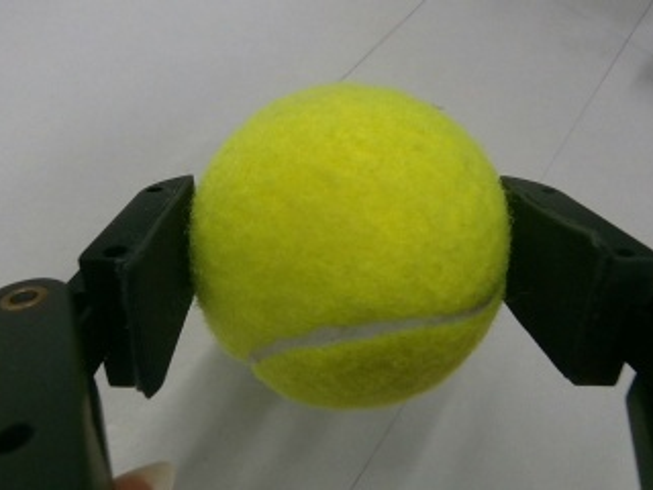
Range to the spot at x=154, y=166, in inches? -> 6.3 inches.
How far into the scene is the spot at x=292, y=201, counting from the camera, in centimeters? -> 7.8 centimeters.
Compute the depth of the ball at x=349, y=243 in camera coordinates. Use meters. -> 0.076 meters.
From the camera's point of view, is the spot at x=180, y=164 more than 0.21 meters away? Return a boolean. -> False
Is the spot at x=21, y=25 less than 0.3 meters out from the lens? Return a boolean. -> True
